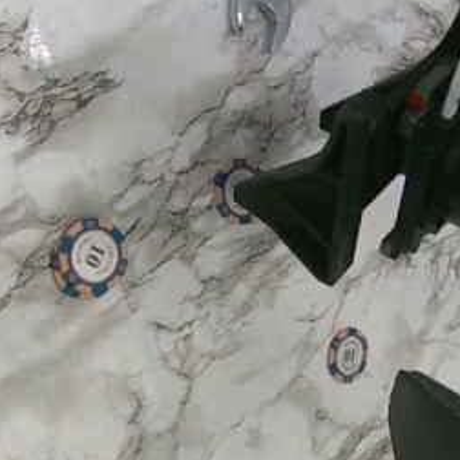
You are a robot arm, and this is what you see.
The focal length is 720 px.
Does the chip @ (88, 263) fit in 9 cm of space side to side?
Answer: yes
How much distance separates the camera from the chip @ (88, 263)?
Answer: 37.4 cm
